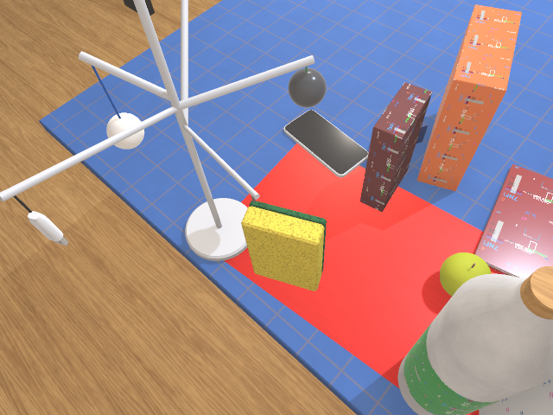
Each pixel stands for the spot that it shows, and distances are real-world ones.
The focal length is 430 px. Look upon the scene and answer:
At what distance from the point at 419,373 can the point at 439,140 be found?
0.32 m

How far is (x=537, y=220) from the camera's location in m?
0.63

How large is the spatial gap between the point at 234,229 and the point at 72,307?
3.281 ft

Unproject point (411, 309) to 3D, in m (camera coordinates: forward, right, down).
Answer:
(0.582, 0.183, 0.138)

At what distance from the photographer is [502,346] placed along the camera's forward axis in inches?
11.86

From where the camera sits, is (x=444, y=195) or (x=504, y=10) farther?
(x=444, y=195)

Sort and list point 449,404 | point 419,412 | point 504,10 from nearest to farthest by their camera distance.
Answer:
1. point 449,404
2. point 419,412
3. point 504,10

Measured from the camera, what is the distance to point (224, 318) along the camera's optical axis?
52.81 inches

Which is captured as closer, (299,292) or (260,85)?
(299,292)

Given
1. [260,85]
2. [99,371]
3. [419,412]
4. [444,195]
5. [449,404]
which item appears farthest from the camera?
[99,371]

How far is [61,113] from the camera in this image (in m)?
0.83

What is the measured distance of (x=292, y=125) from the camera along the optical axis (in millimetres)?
763

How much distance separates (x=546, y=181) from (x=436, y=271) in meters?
0.24

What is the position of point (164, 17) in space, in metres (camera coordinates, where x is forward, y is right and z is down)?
(2.215, -0.578, -0.980)

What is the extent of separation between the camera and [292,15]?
37.44 inches

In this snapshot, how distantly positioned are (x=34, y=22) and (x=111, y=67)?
231.1 cm

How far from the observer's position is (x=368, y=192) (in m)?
0.65

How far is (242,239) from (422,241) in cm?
26.7

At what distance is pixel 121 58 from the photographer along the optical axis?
6.760 feet

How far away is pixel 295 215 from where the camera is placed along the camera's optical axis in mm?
380

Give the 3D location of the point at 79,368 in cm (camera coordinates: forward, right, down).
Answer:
(128.8, -59.0, 48.4)

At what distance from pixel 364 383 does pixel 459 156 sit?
0.34 m
